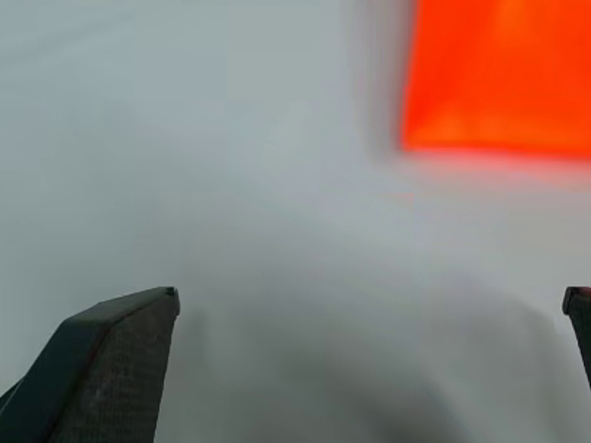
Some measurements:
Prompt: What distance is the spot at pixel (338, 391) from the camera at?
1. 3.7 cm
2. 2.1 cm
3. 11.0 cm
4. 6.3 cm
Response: 3

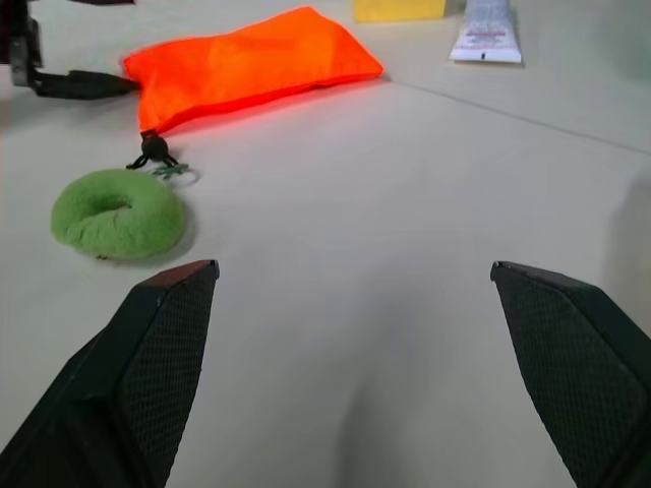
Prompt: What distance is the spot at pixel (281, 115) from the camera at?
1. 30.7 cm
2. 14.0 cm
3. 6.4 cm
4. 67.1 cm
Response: 1

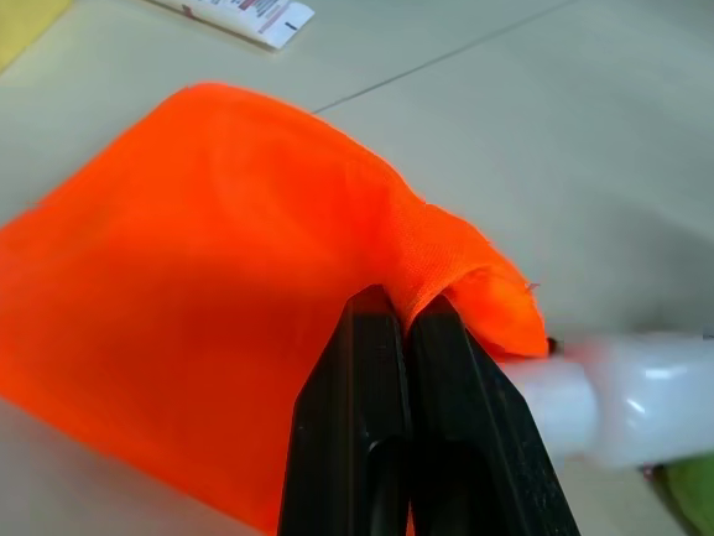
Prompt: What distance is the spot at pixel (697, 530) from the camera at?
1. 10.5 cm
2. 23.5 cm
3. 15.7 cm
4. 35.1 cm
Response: 3

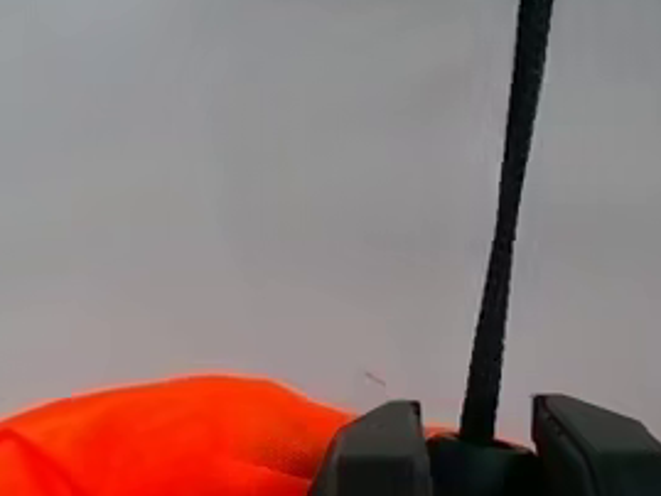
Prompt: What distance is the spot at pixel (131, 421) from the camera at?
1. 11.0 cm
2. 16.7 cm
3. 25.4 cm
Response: 1

